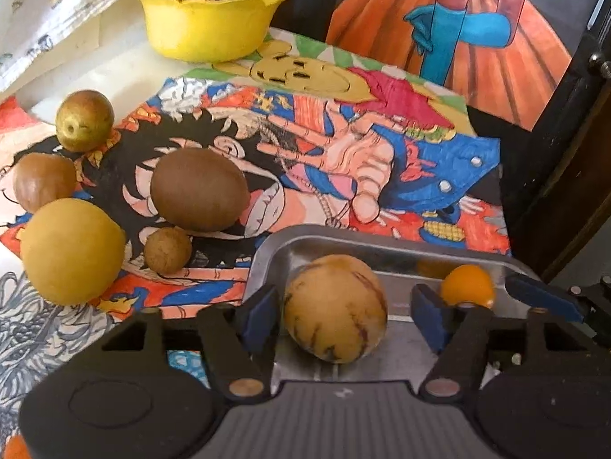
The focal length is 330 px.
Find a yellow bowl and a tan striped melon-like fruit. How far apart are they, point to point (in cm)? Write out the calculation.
Yellow bowl: at (209, 20), depth: about 31.0 cm
Tan striped melon-like fruit: at (335, 309), depth: about 13.8 cm
Gap across the image: about 29.4 cm
Depth gap = 31.0 - 13.8 = 17.2 cm
Straight-line distance = sqrt(gap across the image^2 + depth gap^2) = sqrt(29.4^2 + 17.2^2) = 34.1 cm
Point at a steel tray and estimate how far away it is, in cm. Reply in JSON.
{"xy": [396, 253], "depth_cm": 20.9}
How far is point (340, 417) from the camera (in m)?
0.051
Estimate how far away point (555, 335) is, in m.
0.076
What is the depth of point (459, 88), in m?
0.745
